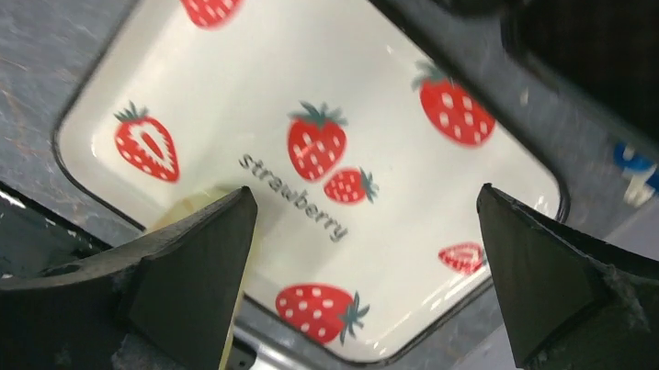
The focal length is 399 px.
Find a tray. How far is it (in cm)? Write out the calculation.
Position in the image: (366, 240)
Endpoints: (135, 9), (452, 306)
Span in the image = sqrt((452 - 135)**2 + (306 - 9)**2) = 434 px
Real span ~ 35.4 cm
Distance from the camera = focal length * real span / span in the image = 399 * 35.4 / 434 = 32.5 cm
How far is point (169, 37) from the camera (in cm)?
28.5
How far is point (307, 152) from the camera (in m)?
0.32
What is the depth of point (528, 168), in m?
0.32
